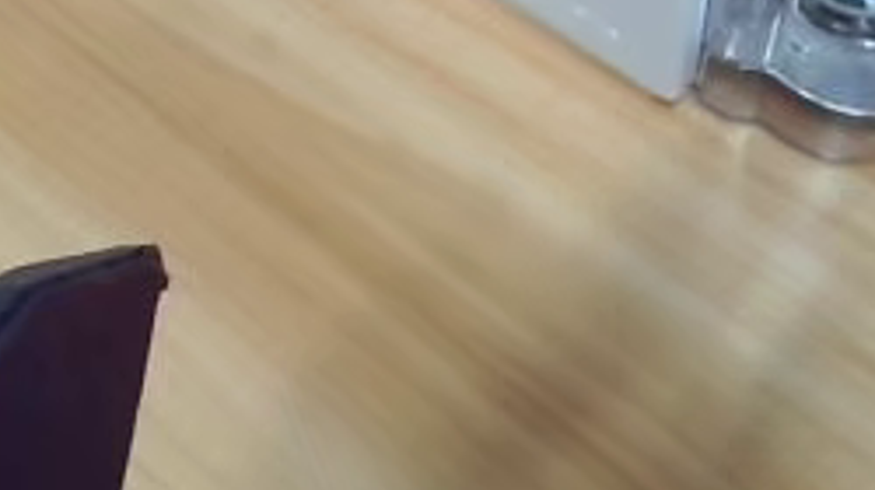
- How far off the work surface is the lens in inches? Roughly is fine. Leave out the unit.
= 10
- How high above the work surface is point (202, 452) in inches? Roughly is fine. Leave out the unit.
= 0
